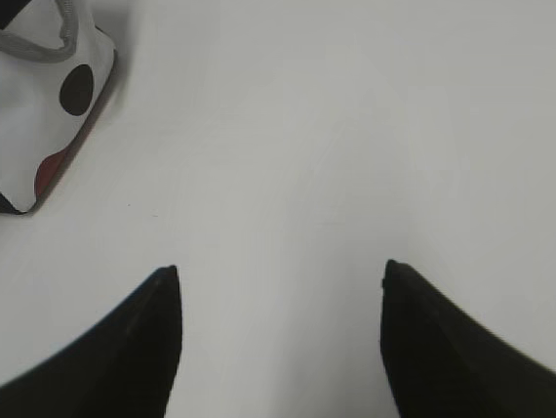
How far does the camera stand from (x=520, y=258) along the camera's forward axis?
0.361 meters

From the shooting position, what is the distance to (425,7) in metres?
0.536

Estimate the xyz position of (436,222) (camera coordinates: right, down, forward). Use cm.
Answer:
(12.7, 1.1, 38.4)

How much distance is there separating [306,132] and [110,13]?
0.315 m

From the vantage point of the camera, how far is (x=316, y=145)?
0.439 m

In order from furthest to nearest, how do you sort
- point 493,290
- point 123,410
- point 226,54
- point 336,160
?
point 226,54
point 336,160
point 493,290
point 123,410

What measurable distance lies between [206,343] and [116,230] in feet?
0.425

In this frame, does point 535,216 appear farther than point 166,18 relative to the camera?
No

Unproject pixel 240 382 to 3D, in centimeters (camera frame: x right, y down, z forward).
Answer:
(-2.6, 11.8, 33.1)

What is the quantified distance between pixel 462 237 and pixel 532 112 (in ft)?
0.505

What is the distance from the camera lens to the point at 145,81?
510mm

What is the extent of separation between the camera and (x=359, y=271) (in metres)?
0.367

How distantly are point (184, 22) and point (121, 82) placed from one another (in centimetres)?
11.2

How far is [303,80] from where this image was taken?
0.488 m

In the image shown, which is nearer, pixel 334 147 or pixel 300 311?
pixel 300 311

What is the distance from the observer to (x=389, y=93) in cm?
46.7

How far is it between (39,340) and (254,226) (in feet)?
0.590

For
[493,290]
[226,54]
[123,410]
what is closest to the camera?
[123,410]

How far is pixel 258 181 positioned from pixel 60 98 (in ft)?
0.618

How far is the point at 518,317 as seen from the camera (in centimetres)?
33.7

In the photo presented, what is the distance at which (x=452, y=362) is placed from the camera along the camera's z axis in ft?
0.258

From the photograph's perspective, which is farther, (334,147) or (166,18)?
(166,18)

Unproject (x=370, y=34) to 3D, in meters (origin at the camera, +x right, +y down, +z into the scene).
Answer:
(0.101, -0.190, 0.519)
